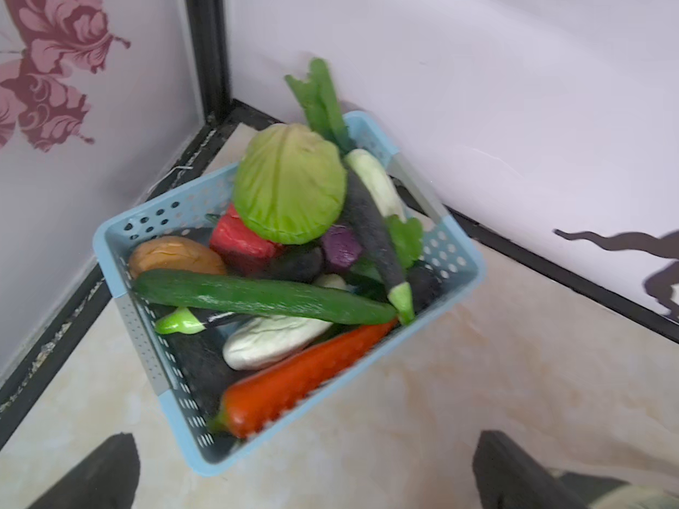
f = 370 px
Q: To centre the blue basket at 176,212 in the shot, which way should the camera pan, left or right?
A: Left
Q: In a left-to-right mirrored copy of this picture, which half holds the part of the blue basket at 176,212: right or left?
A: Right
